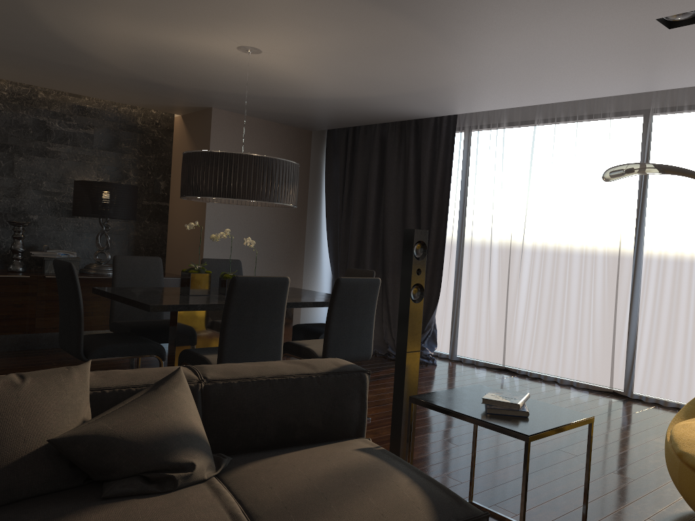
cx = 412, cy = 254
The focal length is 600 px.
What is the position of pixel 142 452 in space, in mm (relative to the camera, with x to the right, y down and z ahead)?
(-778, 567, 1712)

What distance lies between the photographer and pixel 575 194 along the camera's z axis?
5.44 m

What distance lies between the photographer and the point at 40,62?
16.3ft

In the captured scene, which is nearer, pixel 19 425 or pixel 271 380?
pixel 19 425

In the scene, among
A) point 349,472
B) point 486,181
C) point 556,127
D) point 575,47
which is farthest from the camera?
point 486,181

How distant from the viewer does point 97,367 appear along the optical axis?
499 centimetres

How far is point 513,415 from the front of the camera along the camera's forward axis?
2.29 m

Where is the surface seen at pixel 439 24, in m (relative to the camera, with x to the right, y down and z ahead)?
(0.16, -1.35, 3.51)

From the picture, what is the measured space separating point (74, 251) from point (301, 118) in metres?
2.78

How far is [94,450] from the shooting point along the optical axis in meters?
1.66

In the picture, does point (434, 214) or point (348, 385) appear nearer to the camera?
point (348, 385)

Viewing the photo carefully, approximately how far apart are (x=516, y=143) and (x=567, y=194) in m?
0.77

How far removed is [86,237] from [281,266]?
2.07 metres

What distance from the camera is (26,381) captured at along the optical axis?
1.74 metres

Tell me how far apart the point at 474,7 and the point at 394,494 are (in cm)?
254

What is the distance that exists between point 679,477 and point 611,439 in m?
1.33

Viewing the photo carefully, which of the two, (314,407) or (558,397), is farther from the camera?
(558,397)

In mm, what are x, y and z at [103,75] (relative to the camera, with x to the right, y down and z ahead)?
(-2718, -1572, 5245)

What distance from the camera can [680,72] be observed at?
410 centimetres

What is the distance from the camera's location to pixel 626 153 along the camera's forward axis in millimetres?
5207

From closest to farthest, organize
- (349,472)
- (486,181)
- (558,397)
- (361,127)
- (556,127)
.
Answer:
(349,472), (558,397), (556,127), (486,181), (361,127)

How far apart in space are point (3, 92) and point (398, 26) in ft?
14.7

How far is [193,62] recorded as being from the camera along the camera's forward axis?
4657 millimetres
